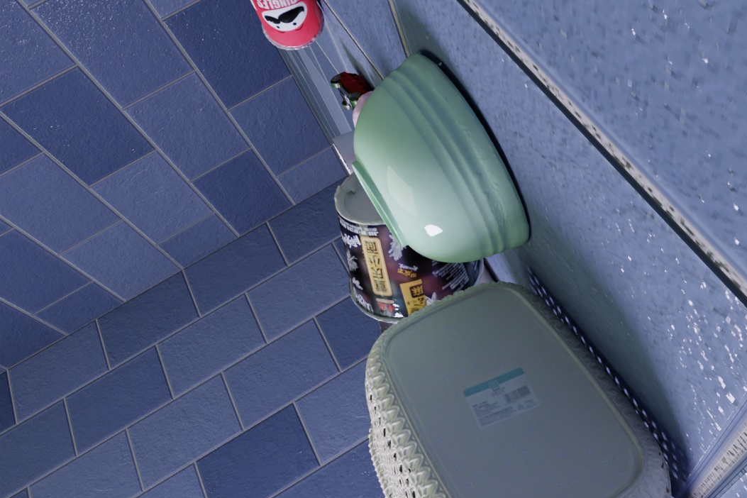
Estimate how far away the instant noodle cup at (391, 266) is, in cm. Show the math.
Edges: (337, 189), (477, 283)
Actual size: about 16.0 cm
Size in pixels = sqrt((477 - 337)^2 + (283 - 189)^2) = 169 px
Focal length: about 650 px
Depth = focal length * actual size / size in pixels = 650 * 16.0 / 169 = 61.5 cm
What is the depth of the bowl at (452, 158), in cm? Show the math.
Edges: (406, 58), (516, 247)
Actual size: about 15.0 cm
Size in pixels = sqrt((516 - 406)^2 + (247 - 58)^2) = 219 px
Depth = focal length * actual size / size in pixels = 650 * 15.0 / 219 = 44.5 cm
